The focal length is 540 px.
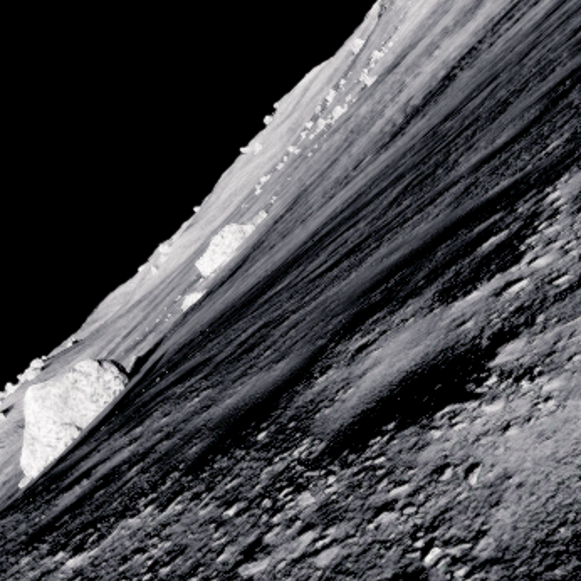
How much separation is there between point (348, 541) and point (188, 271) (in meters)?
78.5

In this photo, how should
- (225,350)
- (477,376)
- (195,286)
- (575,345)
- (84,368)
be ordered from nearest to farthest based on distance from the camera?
(575,345) → (477,376) → (225,350) → (84,368) → (195,286)

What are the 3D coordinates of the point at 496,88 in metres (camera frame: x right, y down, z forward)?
(3.83, -3.88, 11.37)

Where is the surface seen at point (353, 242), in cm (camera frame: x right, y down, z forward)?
(78, -63, 754)

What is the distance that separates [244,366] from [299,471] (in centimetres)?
257

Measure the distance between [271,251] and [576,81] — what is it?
17.8m

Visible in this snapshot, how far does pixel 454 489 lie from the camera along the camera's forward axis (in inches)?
52.7

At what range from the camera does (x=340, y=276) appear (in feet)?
17.9

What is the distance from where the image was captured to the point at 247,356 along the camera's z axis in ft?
15.9

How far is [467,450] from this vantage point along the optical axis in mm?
1437

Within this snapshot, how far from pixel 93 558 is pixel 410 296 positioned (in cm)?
204

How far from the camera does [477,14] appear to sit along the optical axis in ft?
134

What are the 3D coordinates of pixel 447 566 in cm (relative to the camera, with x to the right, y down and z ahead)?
(31, 56, 114)

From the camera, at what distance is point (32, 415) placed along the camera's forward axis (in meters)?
19.4

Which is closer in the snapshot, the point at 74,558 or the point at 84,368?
the point at 74,558

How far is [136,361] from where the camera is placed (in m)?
35.1

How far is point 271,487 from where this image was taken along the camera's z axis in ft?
6.36

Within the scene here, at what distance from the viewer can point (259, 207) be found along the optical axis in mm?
69637

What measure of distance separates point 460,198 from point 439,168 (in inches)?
139

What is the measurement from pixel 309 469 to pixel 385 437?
0.31 meters

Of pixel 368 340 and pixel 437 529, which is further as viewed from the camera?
pixel 368 340

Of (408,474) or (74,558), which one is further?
(74,558)

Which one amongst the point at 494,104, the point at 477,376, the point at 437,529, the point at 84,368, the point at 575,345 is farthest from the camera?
the point at 84,368
